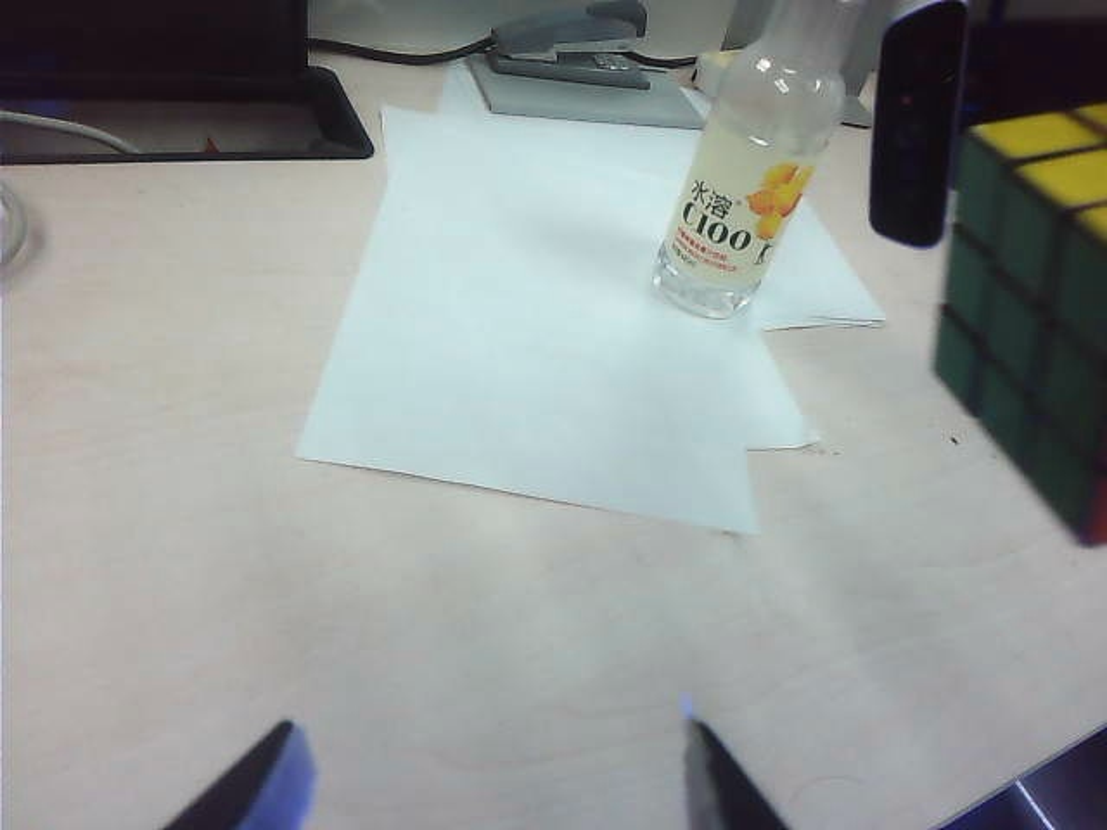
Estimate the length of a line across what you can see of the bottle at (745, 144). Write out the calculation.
Real size ≈ 6.0 cm
Edges: (704, 128), (812, 170)
Size in the image = sqrt((812 - 704)^2 + (170 - 128)^2) = 116 px
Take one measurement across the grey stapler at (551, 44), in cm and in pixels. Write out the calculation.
Real size ≈ 11.4 cm
Edges: (493, 44), (632, 44)
Size in the image = 632 - 493 = 139 px
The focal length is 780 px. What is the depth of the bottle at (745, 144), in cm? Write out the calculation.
Depth = focal length * real size / size in the image = 780 * 6.0 / 116 = 40.3 cm
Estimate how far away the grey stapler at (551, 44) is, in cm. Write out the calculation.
Depth = focal length * real size / size in the image = 780 * 11.4 / 139 = 64.0 cm
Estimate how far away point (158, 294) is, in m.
0.378
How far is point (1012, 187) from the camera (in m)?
0.138
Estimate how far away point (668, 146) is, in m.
0.611
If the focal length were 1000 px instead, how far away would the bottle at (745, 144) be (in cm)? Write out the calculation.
Depth = focal length * real size / size in the image = 1000 * 6.0 / 116 = 51.7 cm
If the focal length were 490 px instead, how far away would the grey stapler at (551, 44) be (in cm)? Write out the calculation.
Depth = focal length * real size / size in the image = 490 * 11.4 / 139 = 40.2 cm
